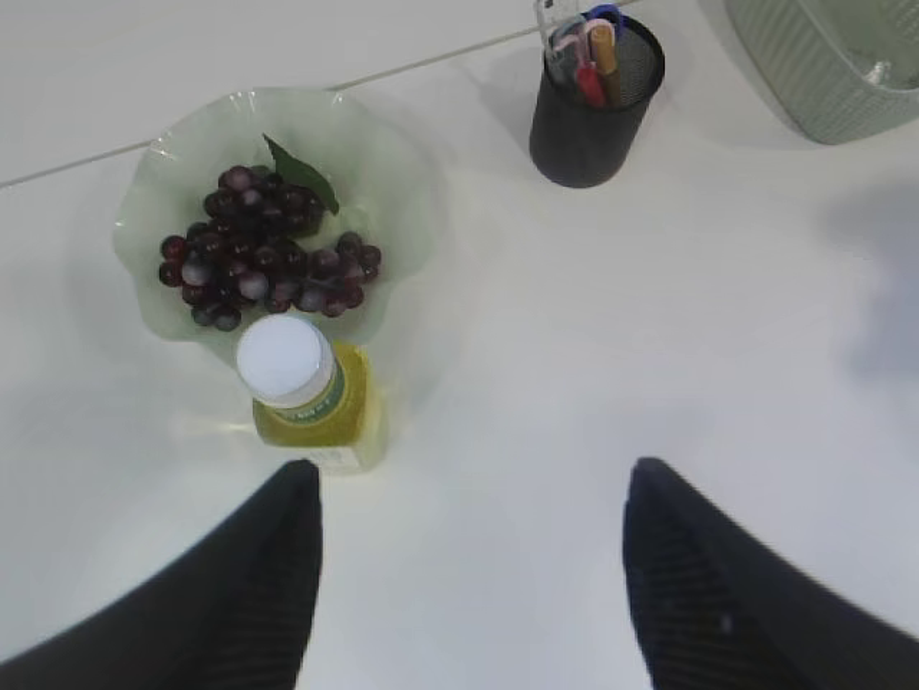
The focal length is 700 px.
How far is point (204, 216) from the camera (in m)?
0.531
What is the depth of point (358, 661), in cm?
45.3
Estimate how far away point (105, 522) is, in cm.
47.7
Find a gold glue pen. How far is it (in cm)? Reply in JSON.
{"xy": [600, 35], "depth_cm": 44.5}
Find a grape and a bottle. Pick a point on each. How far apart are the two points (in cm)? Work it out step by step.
Grape: at (170, 269), depth ≈ 46.3 cm
Bottle: at (318, 403), depth ≈ 33.0 cm
Gap across the image ≈ 14.2 cm
Depth gap = 46.3 - 33.0 = 13.3 cm
Straight-line distance = √(gap across the image² + depth gap²) = √(14.2² + 13.3²) = 19.5 cm
